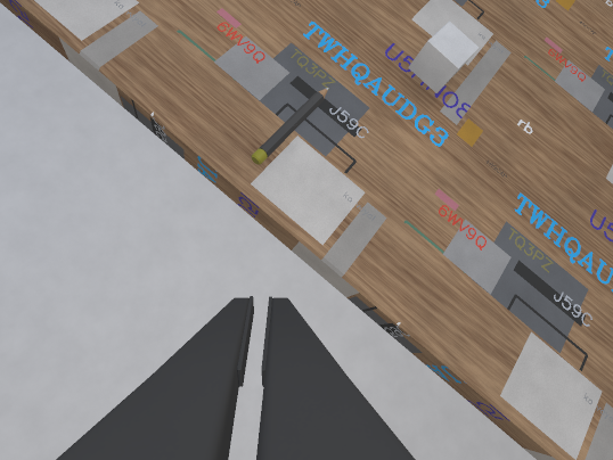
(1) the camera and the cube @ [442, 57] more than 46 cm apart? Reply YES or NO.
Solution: NO.
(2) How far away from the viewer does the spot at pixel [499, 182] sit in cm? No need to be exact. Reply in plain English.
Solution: It's about 32 cm away.
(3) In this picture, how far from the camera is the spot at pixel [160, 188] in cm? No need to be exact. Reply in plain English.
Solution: I'd estimate 88 cm.
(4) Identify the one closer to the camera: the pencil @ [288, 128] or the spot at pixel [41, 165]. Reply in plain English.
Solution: The pencil @ [288, 128] is closest.
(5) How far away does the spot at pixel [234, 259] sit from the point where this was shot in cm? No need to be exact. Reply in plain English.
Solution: That's 88 cm.
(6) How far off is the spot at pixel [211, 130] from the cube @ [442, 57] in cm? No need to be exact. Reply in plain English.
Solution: 18 cm
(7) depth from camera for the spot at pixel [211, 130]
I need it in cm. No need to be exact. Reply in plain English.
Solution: The camera is 27 cm from the spot at pixel [211, 130].
